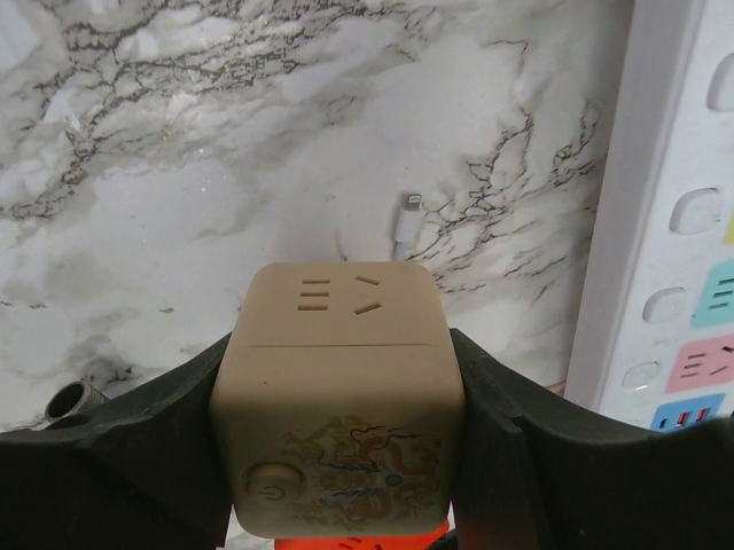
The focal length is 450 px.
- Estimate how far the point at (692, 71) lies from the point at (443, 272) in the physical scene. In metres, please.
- Approximately 0.115 meters.
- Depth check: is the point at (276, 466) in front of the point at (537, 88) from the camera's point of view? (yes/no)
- Yes.
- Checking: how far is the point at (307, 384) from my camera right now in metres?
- Approximately 0.094 meters.
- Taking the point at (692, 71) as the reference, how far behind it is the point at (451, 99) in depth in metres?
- Approximately 0.048 meters.
